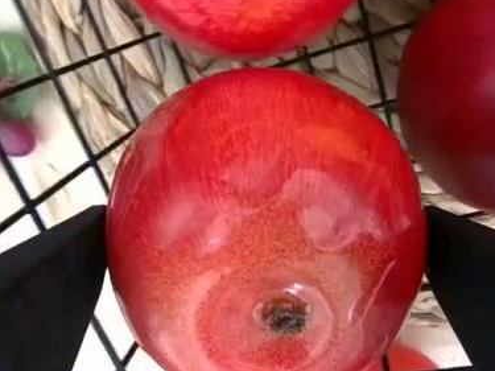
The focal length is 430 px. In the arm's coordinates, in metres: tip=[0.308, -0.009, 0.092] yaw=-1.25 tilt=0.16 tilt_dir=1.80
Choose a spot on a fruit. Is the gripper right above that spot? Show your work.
Fruit: pixel (264, 235)
Going straight down, the gripper lands at: (269, 221)
Offset right in the picture ≈ 0.001 m
Offset up in the picture ≈ 0.013 m, after correcting for the viewing angle (in raw pixels, the point is below the landing spot)
Picture right, in the arm's axes = (cos(yaw), sin(yaw)) = (cos(-1.25), sin(-1.25)) = (0.315, -0.949)
Picture up, in the arm's axes = (-sin(yaw), cos(yaw)) = (0.949, 0.315)
Move = offset right × picture right + offset up × picture up = 0.001 × (0.315, -0.949) + 0.013 × (0.949, 0.315) = (0.013, 0.003) m
Goal = tip + move = (0.308, -0.009) + (0.013, 0.003) = (0.321, -0.006) m
Distance to move = √(0.013² + 0.003²) = 0.013 m
Lined up (within 0.02 m)? 0.013 < 0.02, so yes
